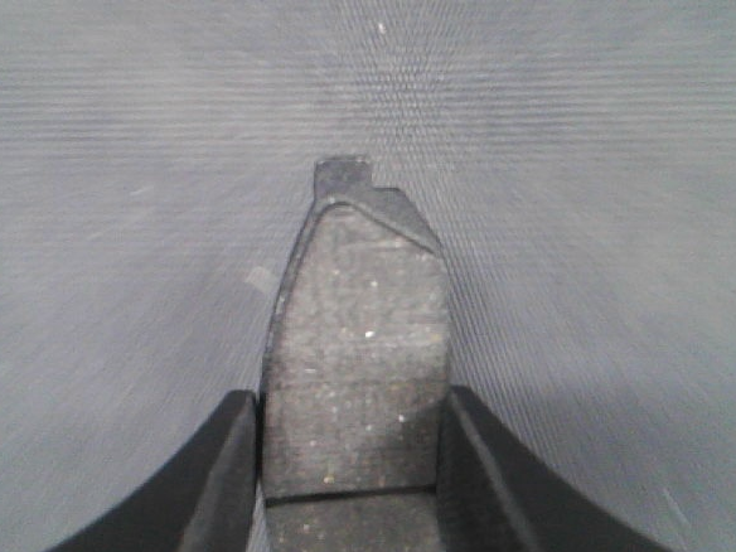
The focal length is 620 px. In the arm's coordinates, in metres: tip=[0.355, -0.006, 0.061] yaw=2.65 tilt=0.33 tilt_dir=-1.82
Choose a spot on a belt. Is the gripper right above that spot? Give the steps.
Belt: at (592, 189)
Going straight down, the gripper lands at: (351, 430)
Gap right in the image ≈ 0.061 m
Gap up in the image ≈ 0.051 m
Image right, in the arm's axes = (cos(yaw), sin(yaw)) = (cos(2.65), sin(2.65)) = (-0.882, 0.472)
Image up, in the arm's axes = (-sin(yaw), cos(yaw)) = (-0.472, -0.882)
Move = gap right × image right + gap up × image up = 0.061 × (-0.882, 0.472) + 0.051 × (-0.472, -0.882) = (-0.078, -0.016) m
New position = tip + move = (0.355, -0.006) + (-0.078, -0.016) = (0.277, -0.022) m
Length of the move = √((-0.078)² + (-0.016)²) = 0.080 m
Lined up (within 0.02 m)? 0.080 ≥ 0.02, so no
